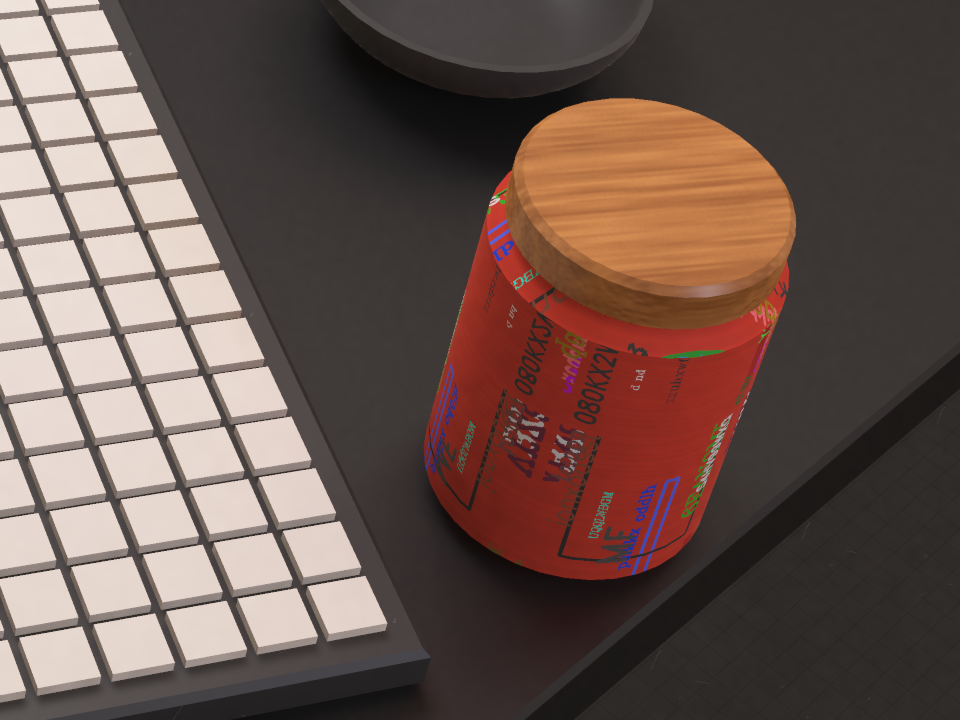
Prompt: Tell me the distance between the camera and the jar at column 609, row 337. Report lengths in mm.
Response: 748

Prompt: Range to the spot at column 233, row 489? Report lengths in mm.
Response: 790

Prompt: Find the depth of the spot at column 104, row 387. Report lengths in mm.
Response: 809

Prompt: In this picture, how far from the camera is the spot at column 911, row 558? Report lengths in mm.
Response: 2149

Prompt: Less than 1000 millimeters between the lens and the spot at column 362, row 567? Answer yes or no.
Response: Yes

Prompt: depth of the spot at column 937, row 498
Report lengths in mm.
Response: 2197

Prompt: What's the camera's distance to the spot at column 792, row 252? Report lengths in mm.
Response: 928

